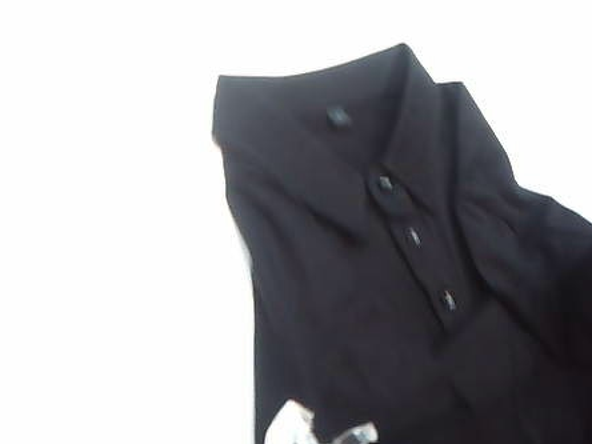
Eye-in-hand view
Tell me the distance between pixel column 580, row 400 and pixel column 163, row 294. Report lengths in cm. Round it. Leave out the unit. 29
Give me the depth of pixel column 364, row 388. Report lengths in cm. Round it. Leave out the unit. 34
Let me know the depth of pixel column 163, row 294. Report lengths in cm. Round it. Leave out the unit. 31
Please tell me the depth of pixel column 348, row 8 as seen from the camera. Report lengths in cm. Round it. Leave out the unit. 49
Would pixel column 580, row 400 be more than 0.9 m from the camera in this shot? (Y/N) N
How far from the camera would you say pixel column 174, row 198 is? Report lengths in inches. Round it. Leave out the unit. 13
